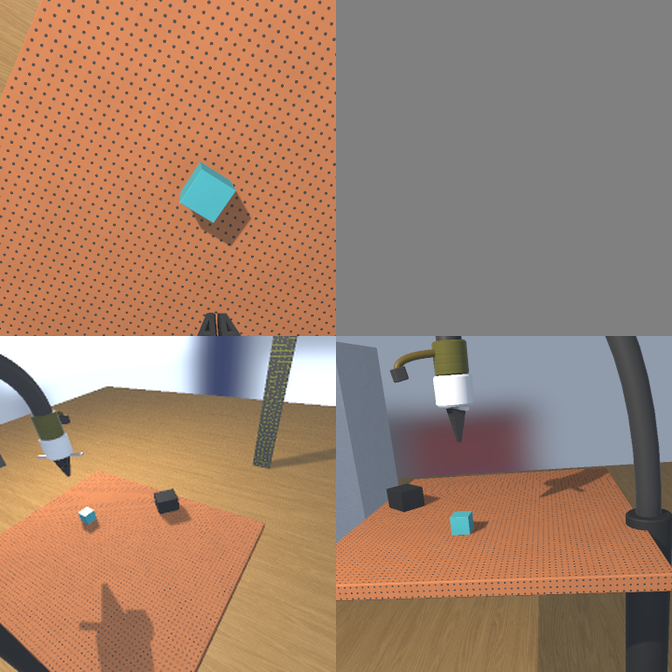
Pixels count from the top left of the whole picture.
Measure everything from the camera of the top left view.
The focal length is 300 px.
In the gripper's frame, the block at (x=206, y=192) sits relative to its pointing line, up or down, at 1.6 centimetres up.
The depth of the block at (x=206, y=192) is 28.3 centimetres.
